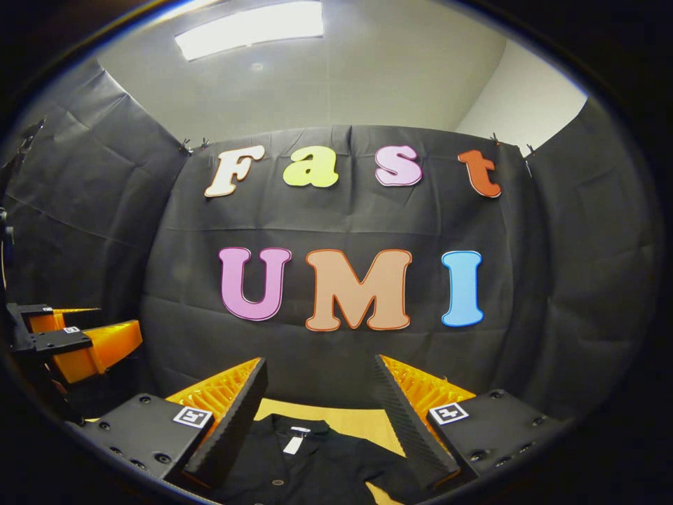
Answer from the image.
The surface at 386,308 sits 71 centimeters from the camera.
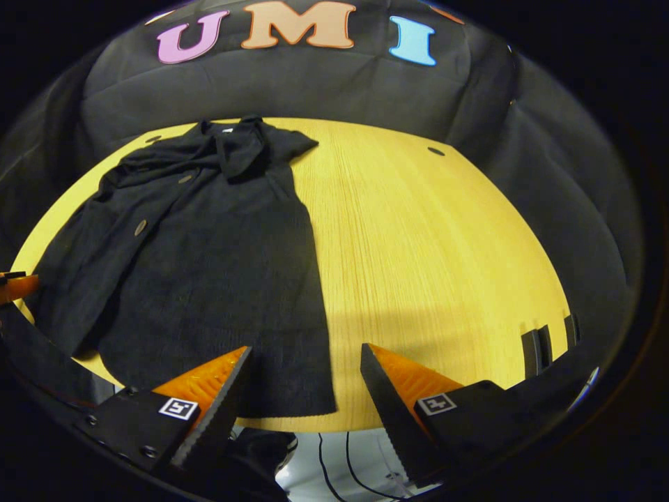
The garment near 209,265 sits 18 centimeters from the camera.
